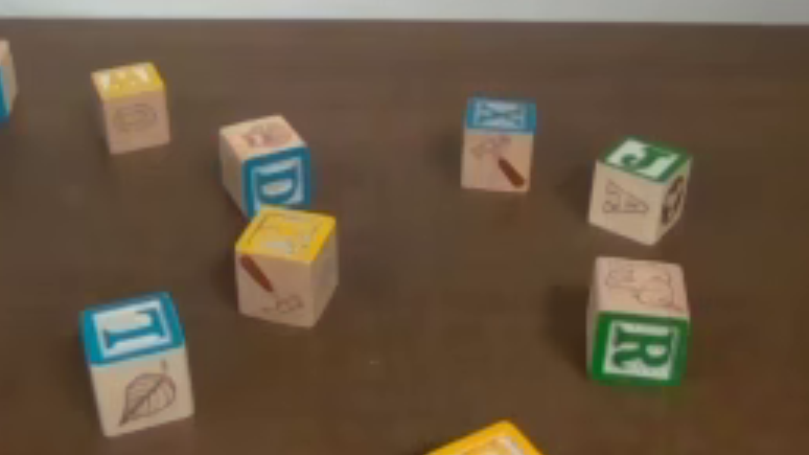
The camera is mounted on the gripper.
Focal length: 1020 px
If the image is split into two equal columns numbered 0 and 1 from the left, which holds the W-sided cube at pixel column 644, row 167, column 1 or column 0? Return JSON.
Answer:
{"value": "column 1"}
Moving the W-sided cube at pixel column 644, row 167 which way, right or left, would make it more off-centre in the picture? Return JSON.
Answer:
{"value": "right"}
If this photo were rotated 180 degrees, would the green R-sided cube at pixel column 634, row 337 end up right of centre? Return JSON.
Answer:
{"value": "no"}
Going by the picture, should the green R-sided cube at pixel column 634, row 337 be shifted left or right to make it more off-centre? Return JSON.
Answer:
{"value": "right"}
